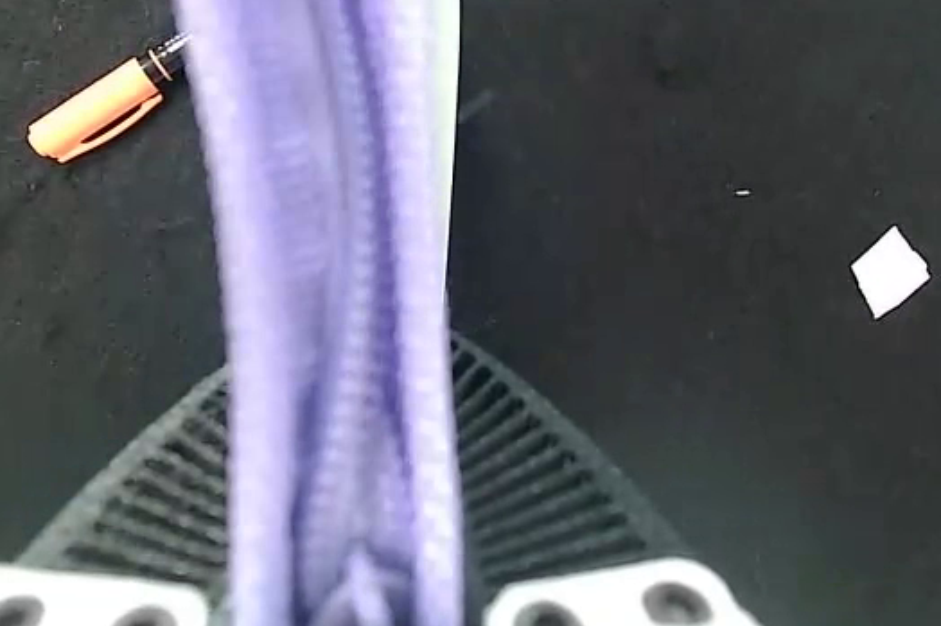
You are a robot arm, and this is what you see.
[request] is the small white paper scrap at (893, 271) over 9.1 mm wide
[reply] Yes
